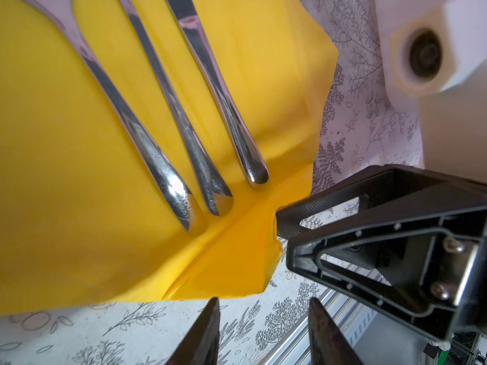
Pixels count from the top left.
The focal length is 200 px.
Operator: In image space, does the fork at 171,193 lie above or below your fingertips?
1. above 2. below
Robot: 1. above
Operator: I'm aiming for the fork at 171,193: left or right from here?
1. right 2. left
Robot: 2. left
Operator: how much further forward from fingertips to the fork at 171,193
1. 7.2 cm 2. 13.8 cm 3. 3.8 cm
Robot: 3. 3.8 cm
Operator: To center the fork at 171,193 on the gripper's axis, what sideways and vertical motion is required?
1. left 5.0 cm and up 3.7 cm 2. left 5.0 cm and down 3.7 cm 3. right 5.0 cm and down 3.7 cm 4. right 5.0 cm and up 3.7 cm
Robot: 1. left 5.0 cm and up 3.7 cm
